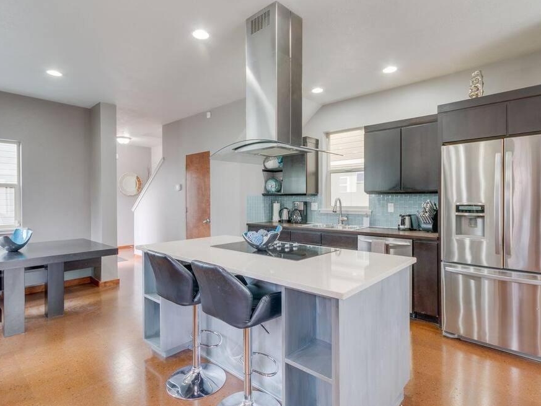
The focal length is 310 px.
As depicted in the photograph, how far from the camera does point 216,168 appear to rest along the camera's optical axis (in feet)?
16.4

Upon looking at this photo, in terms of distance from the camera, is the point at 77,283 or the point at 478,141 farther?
the point at 77,283

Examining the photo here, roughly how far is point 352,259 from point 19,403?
2346mm

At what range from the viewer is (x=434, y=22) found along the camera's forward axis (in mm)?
2561

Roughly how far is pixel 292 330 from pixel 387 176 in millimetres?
2756

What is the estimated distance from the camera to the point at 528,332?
256 cm

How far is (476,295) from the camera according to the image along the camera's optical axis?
2.83 meters

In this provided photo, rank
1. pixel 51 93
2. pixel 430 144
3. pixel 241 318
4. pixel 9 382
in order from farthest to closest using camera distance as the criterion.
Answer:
pixel 51 93 > pixel 430 144 > pixel 9 382 > pixel 241 318

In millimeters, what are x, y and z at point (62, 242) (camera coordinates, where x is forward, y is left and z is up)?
(4060, 2738, -520)

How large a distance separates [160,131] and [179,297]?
5327mm

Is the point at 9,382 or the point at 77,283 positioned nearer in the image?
the point at 9,382

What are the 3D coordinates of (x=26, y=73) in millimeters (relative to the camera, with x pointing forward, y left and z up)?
(3494, 2776, 1476)

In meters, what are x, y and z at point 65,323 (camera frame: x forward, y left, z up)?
(3.32, 2.20, -1.29)

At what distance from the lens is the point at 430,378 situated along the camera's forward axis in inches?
90.6

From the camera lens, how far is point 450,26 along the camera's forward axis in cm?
262

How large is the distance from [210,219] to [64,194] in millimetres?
2222

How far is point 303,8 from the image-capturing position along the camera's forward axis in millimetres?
2366

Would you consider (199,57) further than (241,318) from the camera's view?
Yes

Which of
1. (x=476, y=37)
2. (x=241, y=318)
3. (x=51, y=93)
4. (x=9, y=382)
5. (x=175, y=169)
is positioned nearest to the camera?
(x=241, y=318)

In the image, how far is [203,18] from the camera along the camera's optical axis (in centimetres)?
248

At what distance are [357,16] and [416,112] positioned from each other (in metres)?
1.85

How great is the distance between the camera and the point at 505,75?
10.8ft

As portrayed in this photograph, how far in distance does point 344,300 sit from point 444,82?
3.36m
